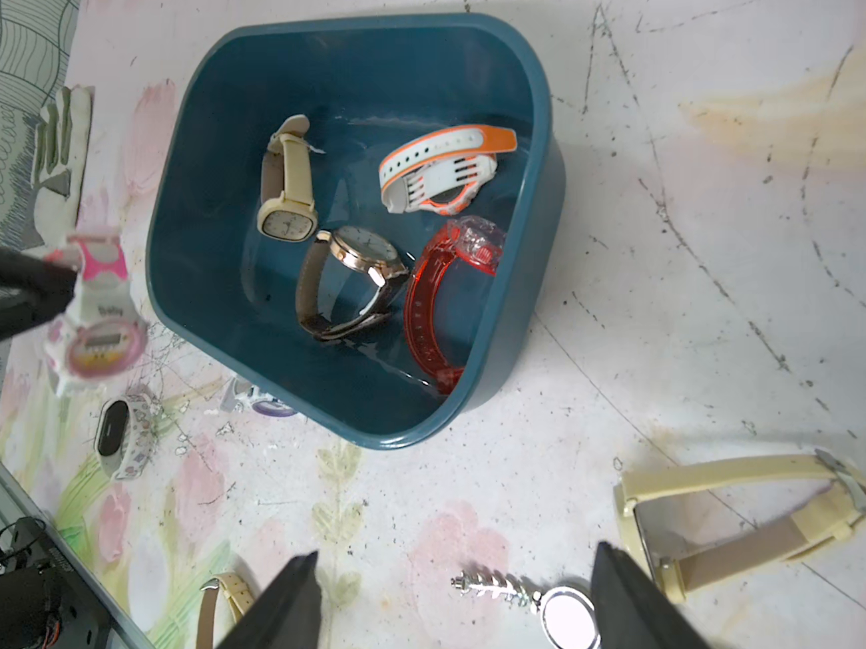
the cream buckled watch at <829, 518> camera distance	14.5 centimeters
Up/down (gripper camera) from the gripper's centerline to the strap at <225, 585>	Down
sensor-to-strap at <225, 585> distance	28.7 centimeters
the strap at <225, 585> left or right of hand	Left
sideways offset of the cream buckled watch at <829, 518> from fingertips	Right by 12.1 centimeters
